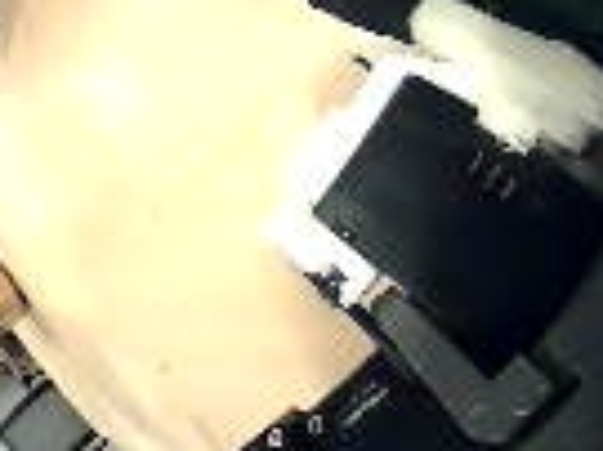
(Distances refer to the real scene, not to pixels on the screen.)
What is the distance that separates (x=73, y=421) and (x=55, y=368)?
154.8 cm

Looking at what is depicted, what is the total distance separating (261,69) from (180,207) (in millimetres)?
74

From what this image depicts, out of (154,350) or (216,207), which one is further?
(154,350)

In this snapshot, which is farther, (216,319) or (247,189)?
(216,319)

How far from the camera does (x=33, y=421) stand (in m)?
1.333

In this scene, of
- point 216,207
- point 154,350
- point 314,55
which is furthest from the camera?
point 154,350

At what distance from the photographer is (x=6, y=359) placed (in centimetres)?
95.4

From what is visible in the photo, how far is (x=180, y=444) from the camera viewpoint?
0.331 metres

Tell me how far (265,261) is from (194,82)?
7.7cm

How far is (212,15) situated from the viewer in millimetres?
98

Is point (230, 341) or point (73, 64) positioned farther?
point (230, 341)

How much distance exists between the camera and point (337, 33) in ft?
0.297

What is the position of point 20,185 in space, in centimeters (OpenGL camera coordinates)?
(-21.8, 3.4, -20.4)

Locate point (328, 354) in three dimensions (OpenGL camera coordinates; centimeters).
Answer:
(1.5, -5.9, -15.5)

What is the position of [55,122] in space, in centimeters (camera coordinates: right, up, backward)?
(-13.4, 6.1, -15.2)

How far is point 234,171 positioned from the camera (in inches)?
4.98

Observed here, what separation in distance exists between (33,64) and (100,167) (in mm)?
74

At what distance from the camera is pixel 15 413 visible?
4.282 ft

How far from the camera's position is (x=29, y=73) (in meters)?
0.140

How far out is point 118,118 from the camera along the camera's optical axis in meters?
0.134

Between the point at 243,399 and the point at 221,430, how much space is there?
7.9 centimetres

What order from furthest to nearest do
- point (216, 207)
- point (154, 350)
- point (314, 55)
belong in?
point (154, 350)
point (216, 207)
point (314, 55)

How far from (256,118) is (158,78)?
0.044 m
